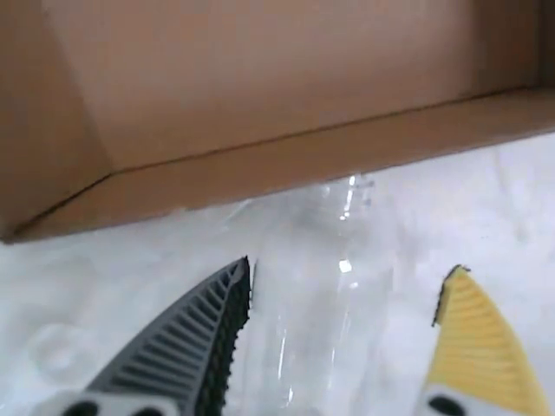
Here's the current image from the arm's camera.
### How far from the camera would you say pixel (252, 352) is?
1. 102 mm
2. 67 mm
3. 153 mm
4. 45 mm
3.

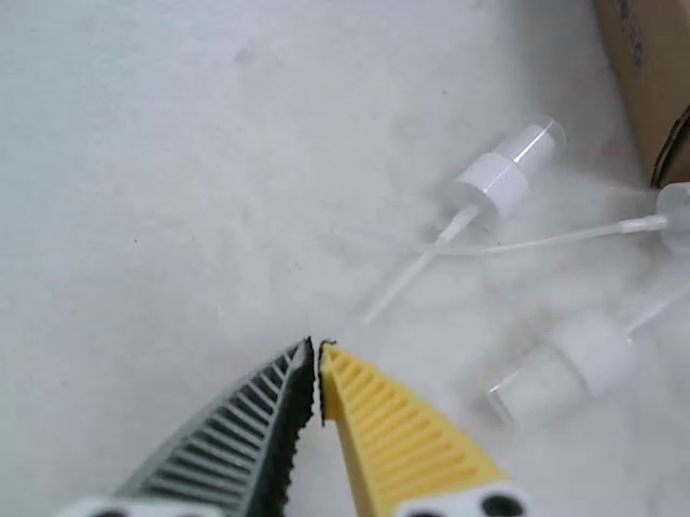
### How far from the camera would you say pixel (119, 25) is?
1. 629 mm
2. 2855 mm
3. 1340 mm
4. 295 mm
4.

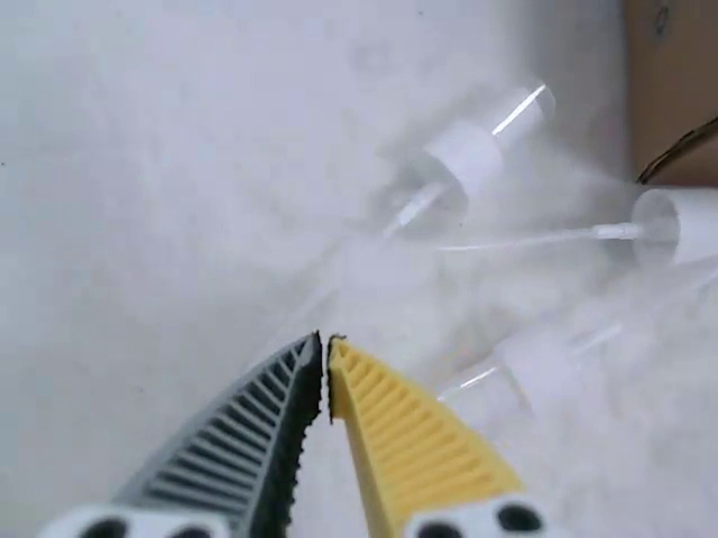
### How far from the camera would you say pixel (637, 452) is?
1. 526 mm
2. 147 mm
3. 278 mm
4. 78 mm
2.

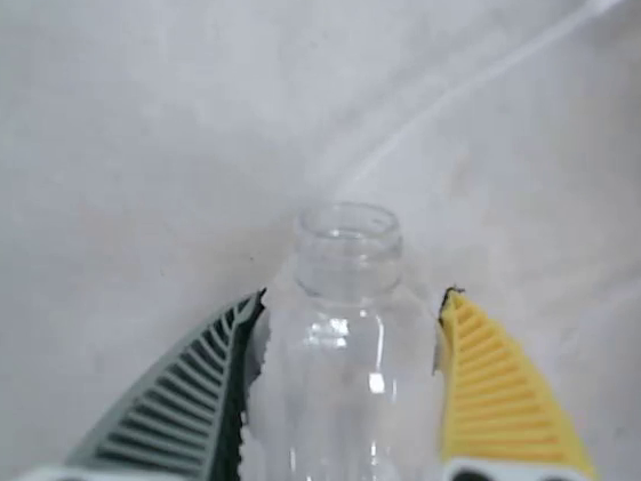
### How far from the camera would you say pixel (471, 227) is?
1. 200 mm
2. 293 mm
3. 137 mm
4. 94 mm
3.

